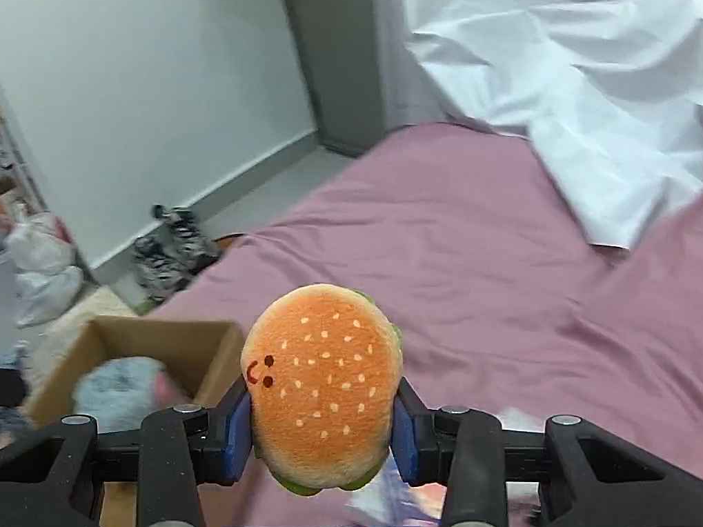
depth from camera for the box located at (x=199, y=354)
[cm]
about 37.9 cm

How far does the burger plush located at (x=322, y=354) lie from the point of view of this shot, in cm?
about 12.2 cm

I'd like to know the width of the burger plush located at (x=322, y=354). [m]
about 0.036 m

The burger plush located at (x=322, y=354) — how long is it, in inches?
about 2.0 in

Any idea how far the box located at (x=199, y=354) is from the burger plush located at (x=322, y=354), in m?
about 0.278 m

